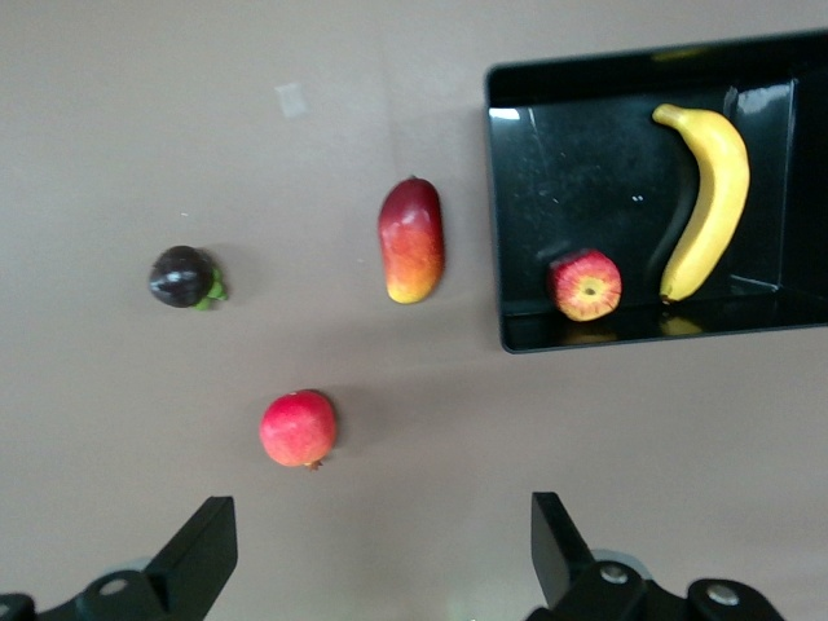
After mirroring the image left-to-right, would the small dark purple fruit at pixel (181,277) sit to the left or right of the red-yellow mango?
Right.
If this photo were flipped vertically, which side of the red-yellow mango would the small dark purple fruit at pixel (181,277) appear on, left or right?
Left.
